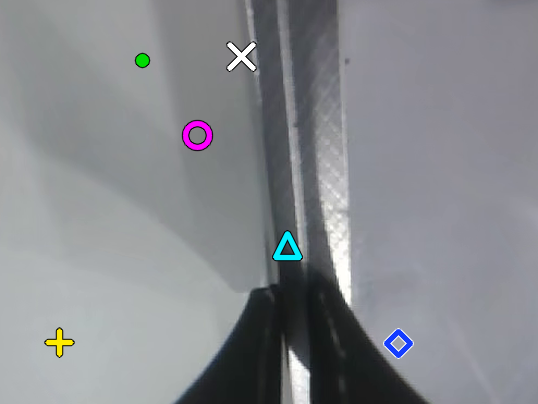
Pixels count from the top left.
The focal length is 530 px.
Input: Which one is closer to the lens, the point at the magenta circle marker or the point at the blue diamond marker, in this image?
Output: point at the magenta circle marker
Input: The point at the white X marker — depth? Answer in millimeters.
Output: 126
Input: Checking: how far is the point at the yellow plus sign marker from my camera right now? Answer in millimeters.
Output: 157
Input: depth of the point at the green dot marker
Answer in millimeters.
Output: 123
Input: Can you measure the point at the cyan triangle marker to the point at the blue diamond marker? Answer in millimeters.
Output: 65
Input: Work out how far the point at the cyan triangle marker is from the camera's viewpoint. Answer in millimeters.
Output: 137
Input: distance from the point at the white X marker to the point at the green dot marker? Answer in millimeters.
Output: 22
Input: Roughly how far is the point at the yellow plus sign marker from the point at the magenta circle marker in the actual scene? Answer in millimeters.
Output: 75
